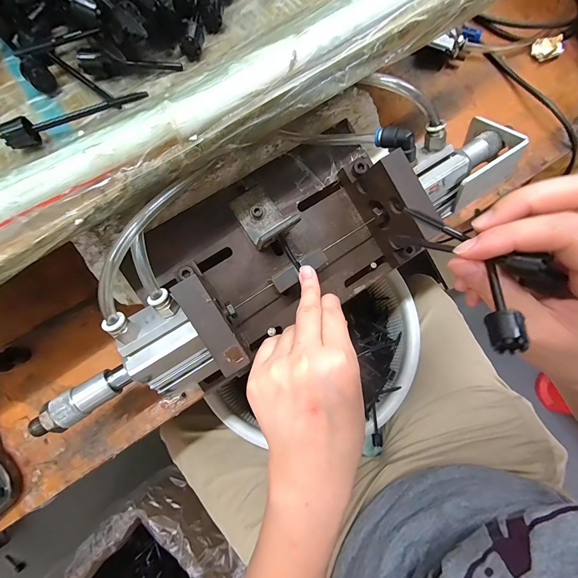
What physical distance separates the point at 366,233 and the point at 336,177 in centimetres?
6.1

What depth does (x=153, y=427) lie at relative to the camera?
0.28m

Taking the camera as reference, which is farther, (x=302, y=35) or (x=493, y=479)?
(x=493, y=479)

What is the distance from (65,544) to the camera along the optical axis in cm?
91.4

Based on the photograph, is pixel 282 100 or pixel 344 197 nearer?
pixel 282 100

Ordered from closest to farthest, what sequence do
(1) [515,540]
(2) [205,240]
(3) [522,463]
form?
(1) [515,540] < (2) [205,240] < (3) [522,463]

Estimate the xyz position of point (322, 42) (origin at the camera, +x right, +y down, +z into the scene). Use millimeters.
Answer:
(22, -162, 200)

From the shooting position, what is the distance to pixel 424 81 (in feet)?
1.23

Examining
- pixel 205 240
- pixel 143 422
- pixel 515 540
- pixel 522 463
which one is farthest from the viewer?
pixel 522 463

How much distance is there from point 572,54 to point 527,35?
64 mm

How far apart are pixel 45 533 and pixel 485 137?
1.36 meters

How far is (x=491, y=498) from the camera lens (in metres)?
0.30

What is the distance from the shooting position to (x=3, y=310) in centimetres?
30.0

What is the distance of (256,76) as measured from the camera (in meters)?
0.19

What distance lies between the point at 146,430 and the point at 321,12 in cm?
35.9

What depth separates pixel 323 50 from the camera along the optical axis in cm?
20.2

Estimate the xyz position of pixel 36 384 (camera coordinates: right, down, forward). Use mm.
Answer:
(-237, 89, 285)

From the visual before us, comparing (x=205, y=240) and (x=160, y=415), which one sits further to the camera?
(x=205, y=240)

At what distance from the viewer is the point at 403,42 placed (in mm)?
225

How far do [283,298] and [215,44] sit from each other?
19.8 cm

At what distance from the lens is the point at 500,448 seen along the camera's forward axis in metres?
0.37

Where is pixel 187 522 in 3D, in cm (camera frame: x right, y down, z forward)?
(-16.7, 38.3, 49.9)

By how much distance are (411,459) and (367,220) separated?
30.8 centimetres
